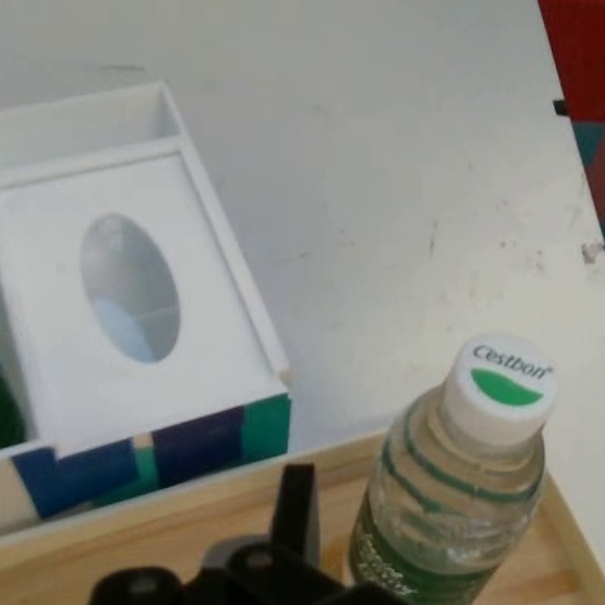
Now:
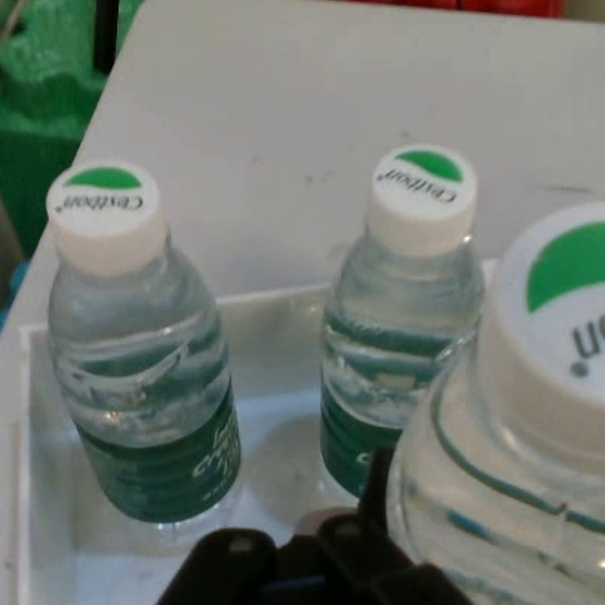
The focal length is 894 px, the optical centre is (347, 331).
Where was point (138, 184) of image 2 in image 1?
out of view
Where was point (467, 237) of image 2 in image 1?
out of view
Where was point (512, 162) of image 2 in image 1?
[77, 47]
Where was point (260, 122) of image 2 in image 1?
out of view
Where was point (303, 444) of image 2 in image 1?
out of view
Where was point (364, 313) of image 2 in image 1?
out of view
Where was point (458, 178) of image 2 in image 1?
out of view
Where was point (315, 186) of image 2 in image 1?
out of view
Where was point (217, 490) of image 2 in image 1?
out of view
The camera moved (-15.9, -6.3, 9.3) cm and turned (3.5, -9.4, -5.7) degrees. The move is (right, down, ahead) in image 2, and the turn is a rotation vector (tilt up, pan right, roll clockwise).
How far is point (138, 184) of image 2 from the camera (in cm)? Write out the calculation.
In image 1: out of view, so can't triangulate
Depth ≈ 25.2 cm
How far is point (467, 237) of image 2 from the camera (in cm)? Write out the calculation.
In image 1: out of view, so can't triangulate
Depth ≈ 27.1 cm
